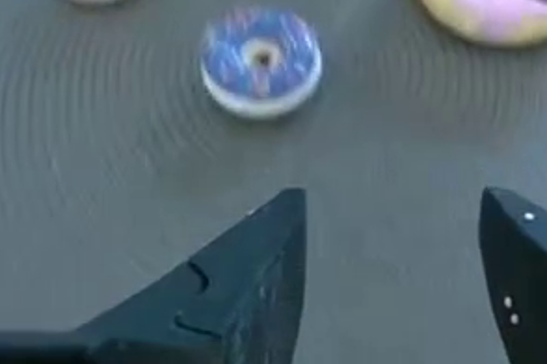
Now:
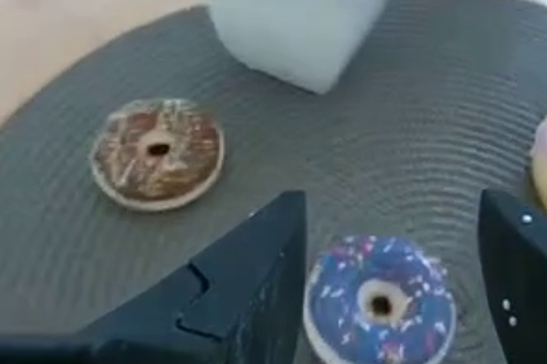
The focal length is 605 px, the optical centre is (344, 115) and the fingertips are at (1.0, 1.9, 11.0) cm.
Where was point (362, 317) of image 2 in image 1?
[246, 62]
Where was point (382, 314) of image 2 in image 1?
[264, 65]
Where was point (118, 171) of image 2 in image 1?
out of view
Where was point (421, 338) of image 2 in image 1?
[295, 75]
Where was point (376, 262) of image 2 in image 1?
[258, 25]
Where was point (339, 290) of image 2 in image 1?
[229, 47]
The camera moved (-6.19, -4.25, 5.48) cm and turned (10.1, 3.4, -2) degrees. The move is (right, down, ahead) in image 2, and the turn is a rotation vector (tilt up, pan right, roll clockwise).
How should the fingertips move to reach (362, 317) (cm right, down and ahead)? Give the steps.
Same point in image 1: (246, 62)
Lens distortion: small
Corrected for the turn = (246, 62) rotated by (-10.1, -3.4, 2) degrees = (209, 165)
Shift in x = 209 - 362 = -153 px
Pixels from centre = 209 - 344 = -135 px
Depth = (focal length * move right - pixels from centre * move ahead) / shift = (605 * (-6.19) - (-135) * 5.48) / (-153) = (-3744.95 - (-739.8)) / (-153) = -3005.15 / (-153) = 19.6 cm
Right of the camera = (x - centre x) * depth / focal length = (362 - 344) * 19.6 / 605 = 0.6 cm
Down from the camera = (y - centre y) * depth / focal length = (317 - 115) * 19.6 / 605 = 6.5 cm
From the fingertips = (right, down, depth) - fingertips = (0.6, 6.5, 19.6) - (1.0, 1.9, 11.0) = (-0.4, 4.6, 8.6) cm
If I closed now, would that point be between the fingertips? no
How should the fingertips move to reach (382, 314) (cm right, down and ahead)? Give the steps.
Same point in image 1: (264, 65)
Lens distortion: small
Corrected for the turn = (264, 65) rotated by (-10.1, -3.4, 2) degrees = (227, 169)
Shift in x = 227 - 382 = -155 px
Pixels from centre = 227 - 344 = -117 px
Depth = (focal length * move right - pixels from centre * move ahead) / shift = (605 * (-6.19) - (-117) * 5.48) / (-155) = (-3744.95 - (-641.16)) / (-155) = -3103.79 / (-155) = 20.0 cm
Right of the camera = (x - centre x) * depth / focal length = (382 - 344) * 20.0 / 605 = 1.3 cm
Down from the camera = (y - centre y) * depth / focal length = (314 - 115) * 20.0 / 605 = 6.6 cm
From the fingertips = (right, down, depth) - fingertips = (1.3, 6.6, 20.0) - (1.0, 1.9, 11.0) = (0.3, 4.7, 9.0) cm
If I closed now, would that point be between the fingertips? no
